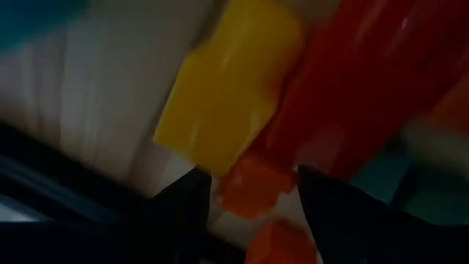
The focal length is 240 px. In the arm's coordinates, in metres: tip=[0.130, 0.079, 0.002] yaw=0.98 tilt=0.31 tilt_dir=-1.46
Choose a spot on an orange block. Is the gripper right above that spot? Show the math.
Orange block: pixel (252, 194)
Spot straight below the gripper: (258, 175)
Offset right in the image ~ -0.001 m
Offset up in the image ~ 0.004 m
Image right, in the arm's axes = (cos(yaw), sin(yaw)) = (cos(0.98), sin(0.98)) = (0.557, 0.830)
Image up, in the arm's axes = (-sin(yaw), cos(yaw)) = (-0.830, 0.557)
Move = offset right * image right + offset up * image up = -0.001 * (0.557, 0.830) + 0.004 * (-0.830, 0.557) = (-0.004, 0.001) m
Target = tip + move = (0.130, 0.079) + (-0.004, 0.001) = (0.126, 0.080) m
Length of the move = sqrt((-0.004)**2 + 0.001**2) = 0.004 m
Lined up (within 0.02 m)? 0.004 < 0.02, so yes
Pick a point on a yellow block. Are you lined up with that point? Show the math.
Yellow block: pixel (228, 87)
Spot straight below the gripper: (258, 175)
Offset right in the image ~ -0.009 m
Offset up in the image ~ 0.048 m
Image right, in the arm's axes = (cos(yaw), sin(yaw)) = (cos(0.98), sin(0.98)) = (0.557, 0.830)
Image up, in the arm's axes = (-sin(yaw), cos(yaw)) = (-0.830, 0.557)
Move = offset right * image right + offset up * image up = -0.009 * (0.557, 0.830) + 0.048 * (-0.830, 0.557) = (-0.045, 0.019) m
Target = tip + move = (0.130, 0.079) + (-0.045, 0.019) = (0.085, 0.098) m
Length of the move = sqrt((-0.045)**2 + 0.019**2) = 0.049 m
Lined up (within 0.02 m)? 0.049 >= 0.02, so no
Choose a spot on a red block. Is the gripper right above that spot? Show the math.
Red block: pixel (352, 95)
Spot straight below the gripper: (258, 175)
Offset right in the image ~ 0.026 m
Offset up in the image ~ 0.049 m
Image right, in the arm's axes = (cos(yaw), sin(yaw)) = (cos(0.98), sin(0.98)) = (0.557, 0.830)
Image up, in the arm's axes = (-sin(yaw), cos(yaw)) = (-0.830, 0.557)
Move = offset right * image right + offset up * image up = 0.026 * (0.557, 0.830) + 0.049 * (-0.830, 0.557) = (-0.026, 0.049) m
Target = tip + move = (0.130, 0.079) + (-0.026, 0.049) = (0.104, 0.128) m
Length of the move = sqrt((-0.026)**2 + 0.049**2) = 0.055 m
Lined up (within 0.02 m)? 0.055 >= 0.02, so no
